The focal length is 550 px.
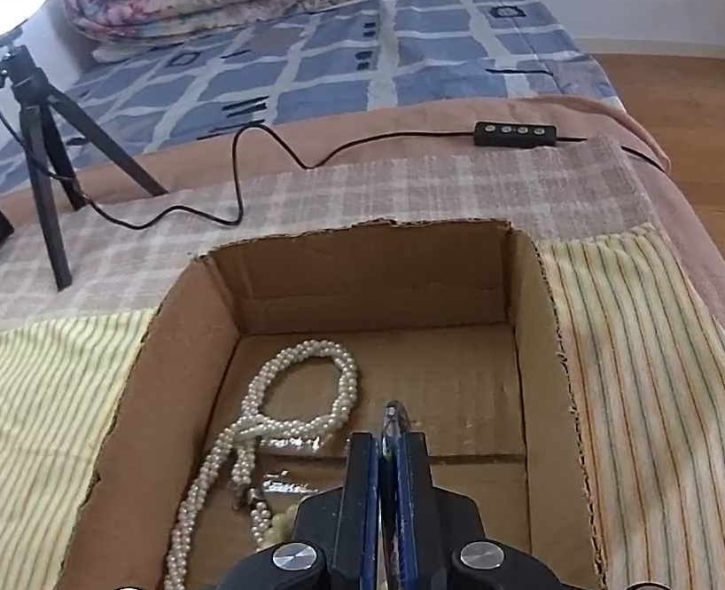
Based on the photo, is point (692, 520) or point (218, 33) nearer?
point (692, 520)

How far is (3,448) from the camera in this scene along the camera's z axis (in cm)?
27.7

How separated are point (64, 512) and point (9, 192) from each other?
0.567m

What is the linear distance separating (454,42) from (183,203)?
1.542ft

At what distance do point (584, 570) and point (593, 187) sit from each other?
0.930ft

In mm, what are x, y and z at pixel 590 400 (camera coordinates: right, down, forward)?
(103, 48, 229)

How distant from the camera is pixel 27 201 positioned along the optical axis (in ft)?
1.758

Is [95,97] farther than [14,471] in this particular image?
Yes

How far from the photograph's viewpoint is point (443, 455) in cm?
22.1

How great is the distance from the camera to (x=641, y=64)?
130.3 centimetres

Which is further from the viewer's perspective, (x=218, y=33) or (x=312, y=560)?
(x=218, y=33)

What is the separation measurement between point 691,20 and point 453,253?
1580mm

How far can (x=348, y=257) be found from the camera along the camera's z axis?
0.263m

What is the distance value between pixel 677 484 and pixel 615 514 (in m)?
0.030

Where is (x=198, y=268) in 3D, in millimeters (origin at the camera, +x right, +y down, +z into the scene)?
(-81, -13, 262)

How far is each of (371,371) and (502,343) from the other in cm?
6.5

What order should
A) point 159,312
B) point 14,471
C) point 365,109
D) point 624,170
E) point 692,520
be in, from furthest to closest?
point 365,109 > point 624,170 > point 14,471 > point 159,312 > point 692,520

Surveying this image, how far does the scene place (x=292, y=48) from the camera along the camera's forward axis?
31.27 inches

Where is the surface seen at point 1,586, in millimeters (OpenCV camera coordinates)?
(-188, 147, 206)

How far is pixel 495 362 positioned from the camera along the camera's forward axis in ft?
0.821

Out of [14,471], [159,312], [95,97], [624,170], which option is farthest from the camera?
[95,97]

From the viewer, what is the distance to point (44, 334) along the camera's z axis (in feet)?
1.114

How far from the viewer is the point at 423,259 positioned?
0.256m
